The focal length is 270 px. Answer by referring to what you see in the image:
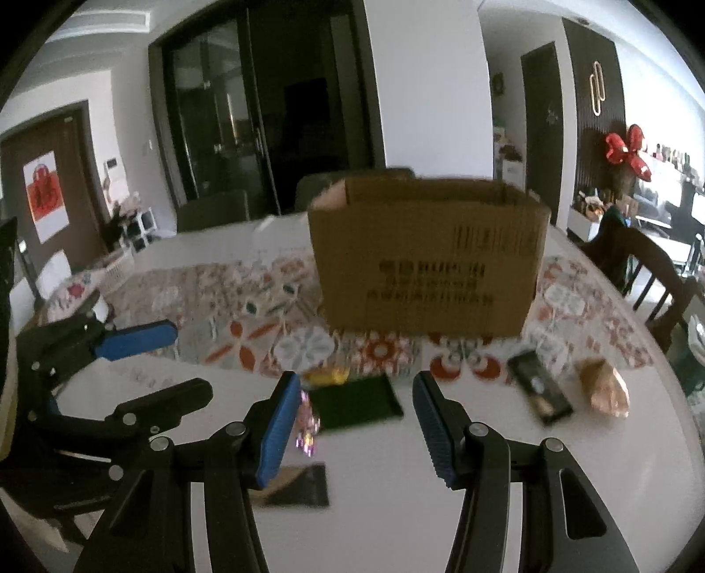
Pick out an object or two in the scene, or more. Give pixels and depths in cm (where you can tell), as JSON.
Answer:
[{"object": "cardboard box", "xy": [427, 260], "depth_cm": 24.5}, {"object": "white table", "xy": [411, 470], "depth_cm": 18.1}, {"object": "patterned table runner", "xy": [247, 334], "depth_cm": 34.4}, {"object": "wooden chair", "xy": [651, 269]}]

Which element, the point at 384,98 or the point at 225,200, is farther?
the point at 384,98

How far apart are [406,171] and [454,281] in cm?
59.6

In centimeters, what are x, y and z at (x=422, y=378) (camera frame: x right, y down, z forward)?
(2.7, 3.1, 10.6)

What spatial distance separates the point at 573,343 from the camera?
252 mm

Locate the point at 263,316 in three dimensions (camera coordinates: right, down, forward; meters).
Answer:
(-0.135, 0.018, 0.375)

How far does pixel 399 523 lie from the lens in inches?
5.75

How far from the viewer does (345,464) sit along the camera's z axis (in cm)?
19.2

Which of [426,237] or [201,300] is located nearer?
[426,237]

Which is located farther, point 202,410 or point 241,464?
point 202,410

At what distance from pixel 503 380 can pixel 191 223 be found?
1.10 metres

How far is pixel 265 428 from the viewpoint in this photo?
7.7 centimetres

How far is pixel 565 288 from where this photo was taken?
338 millimetres

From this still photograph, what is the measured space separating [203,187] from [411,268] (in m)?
2.03

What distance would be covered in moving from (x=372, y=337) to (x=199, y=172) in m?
2.00

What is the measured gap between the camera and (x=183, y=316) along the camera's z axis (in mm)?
404

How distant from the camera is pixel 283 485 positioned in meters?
0.17

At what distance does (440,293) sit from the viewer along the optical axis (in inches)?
10.33
